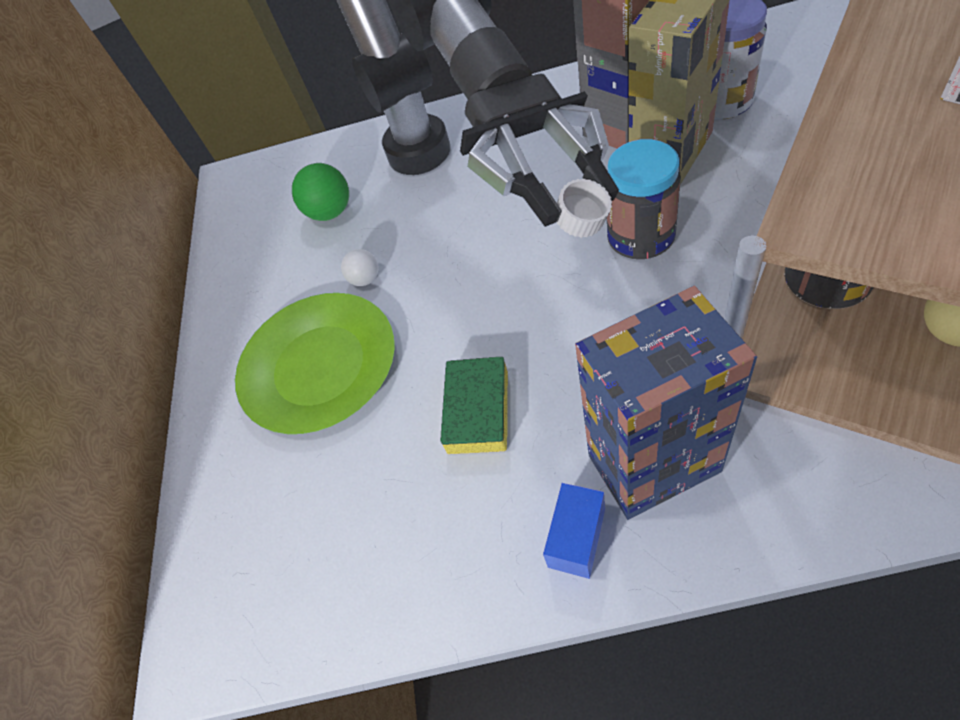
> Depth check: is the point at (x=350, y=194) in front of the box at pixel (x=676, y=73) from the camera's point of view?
No
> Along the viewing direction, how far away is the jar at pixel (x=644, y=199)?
Roughly 591 mm
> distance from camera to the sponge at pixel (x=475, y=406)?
Roughly 575 mm
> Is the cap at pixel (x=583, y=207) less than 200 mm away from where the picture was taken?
No
